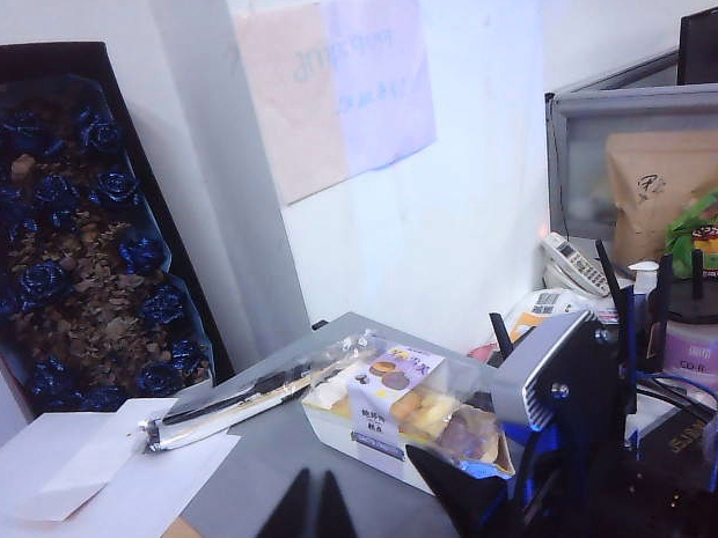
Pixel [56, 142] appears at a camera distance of 23 inches.
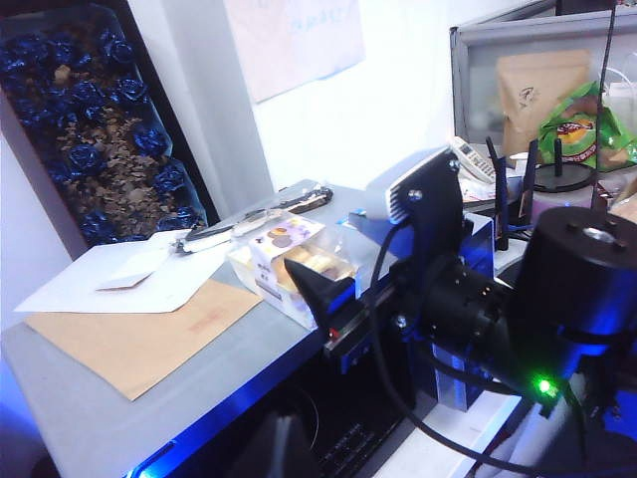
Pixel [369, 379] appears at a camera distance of 24 inches.
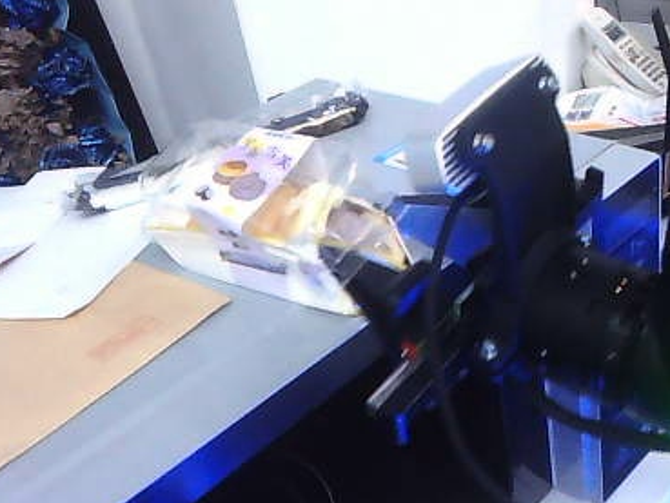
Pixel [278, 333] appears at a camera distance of 16 inches.
